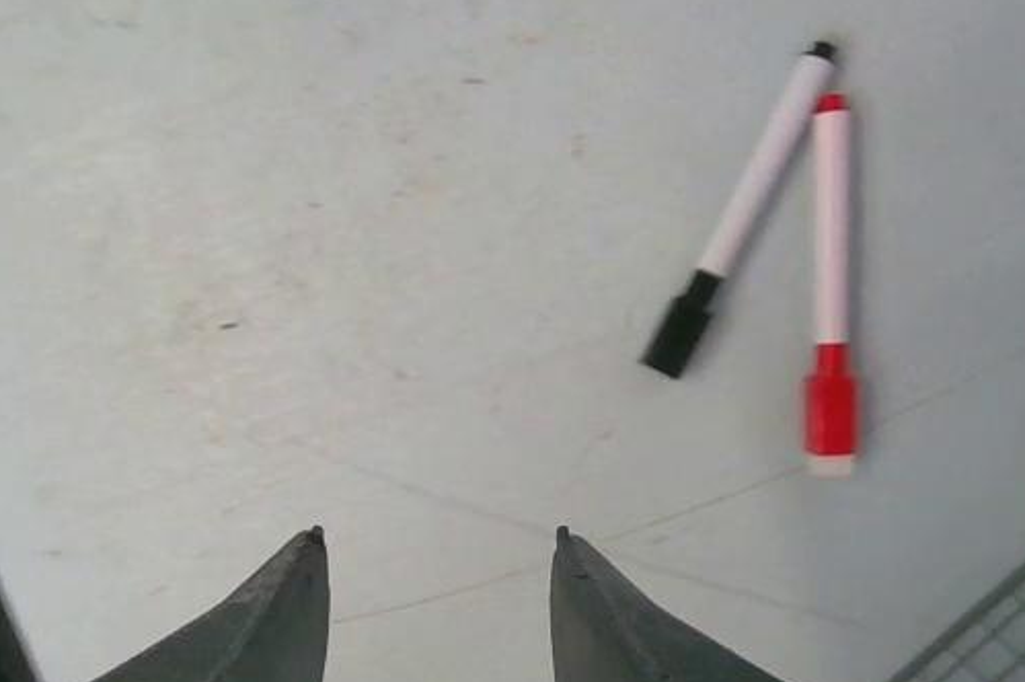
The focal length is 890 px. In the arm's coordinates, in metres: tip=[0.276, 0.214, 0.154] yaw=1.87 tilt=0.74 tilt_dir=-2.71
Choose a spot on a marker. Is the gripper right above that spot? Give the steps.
Marker: at (691, 309)
Spot straight below the gripper: (492, 431)
Error right in the image ≈ 0.060 m
Error up in the image ≈ 0.040 m
Image right, in the arm's axes = (cos(yaw), sin(yaw)) = (cos(1.87), sin(1.87)) = (-0.295, 0.956)
Image up, in the arm's axes = (-sin(yaw), cos(yaw)) = (-0.956, -0.295)
Move = error right × image right + error up × image up = 0.060 × (-0.295, 0.956) + 0.040 × (-0.956, -0.295) = (-0.056, 0.046) m
Target = tip + move = (0.276, 0.214) + (-0.056, 0.046) = (0.220, 0.260) m
Distance to move = √((-0.056)² + 0.046²) = 0.072 m
Lined up (within 0.02 m)? 0.072 ≥ 0.02, so no
